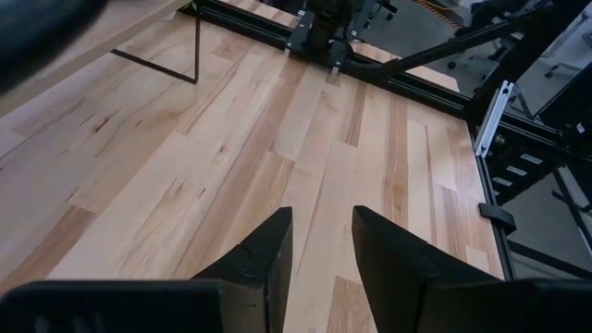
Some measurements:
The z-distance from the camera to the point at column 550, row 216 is 198.0 cm.
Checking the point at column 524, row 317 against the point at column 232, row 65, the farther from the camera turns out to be the point at column 232, row 65.
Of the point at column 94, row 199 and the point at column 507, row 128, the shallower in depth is the point at column 94, row 199.
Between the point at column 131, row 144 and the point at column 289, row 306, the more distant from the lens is the point at column 131, row 144.
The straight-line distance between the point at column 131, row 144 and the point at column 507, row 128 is 72.3 cm.
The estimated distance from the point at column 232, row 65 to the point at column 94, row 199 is 34.5 cm.
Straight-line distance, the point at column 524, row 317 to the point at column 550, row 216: 257.4 cm.
